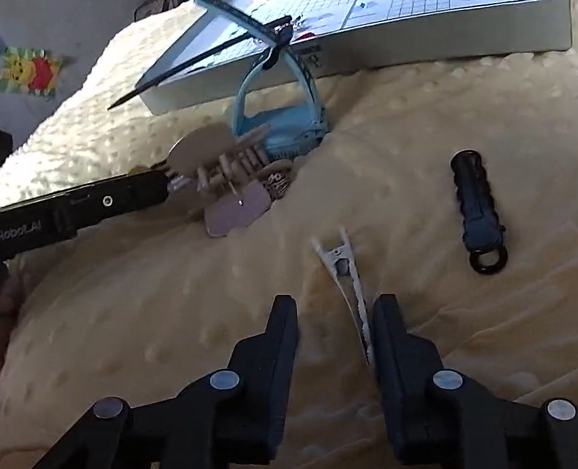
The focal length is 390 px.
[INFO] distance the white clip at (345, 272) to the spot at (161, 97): 25 centimeters.
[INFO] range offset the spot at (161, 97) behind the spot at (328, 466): 21 centimeters.
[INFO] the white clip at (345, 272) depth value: 13 centimeters.
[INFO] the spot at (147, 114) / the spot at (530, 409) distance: 36 centimeters.
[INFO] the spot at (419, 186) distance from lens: 15 centimeters.
